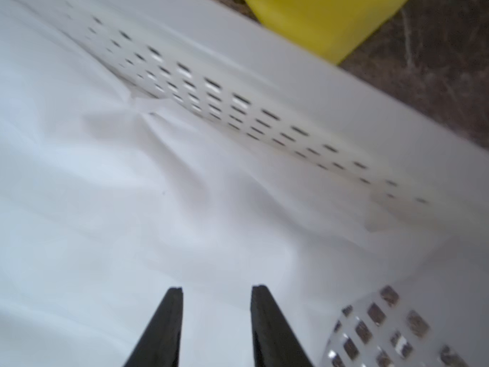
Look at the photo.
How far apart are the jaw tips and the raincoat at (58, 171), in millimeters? 122
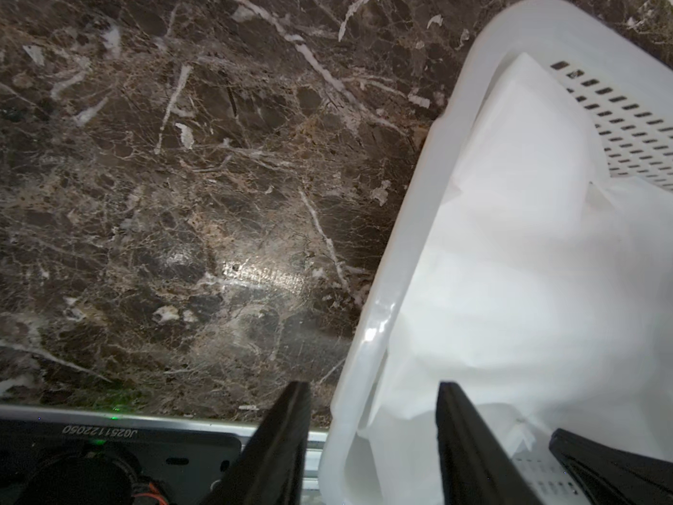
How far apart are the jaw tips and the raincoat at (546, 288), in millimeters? 223
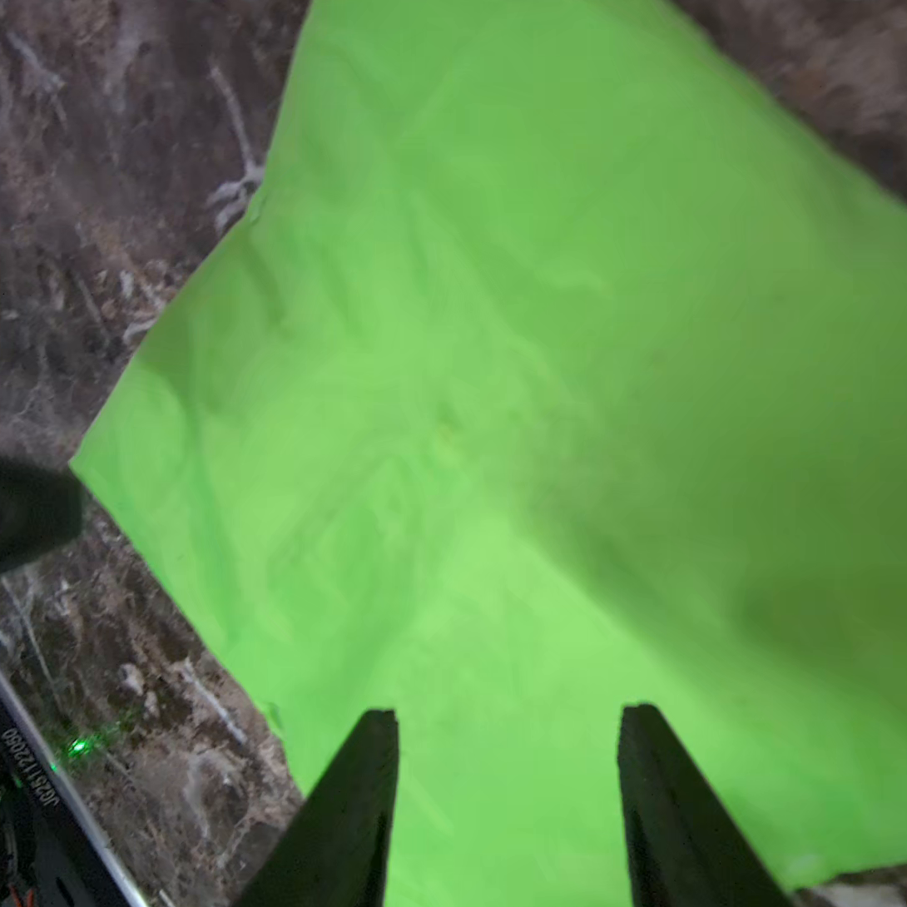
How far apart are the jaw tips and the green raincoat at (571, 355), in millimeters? 81
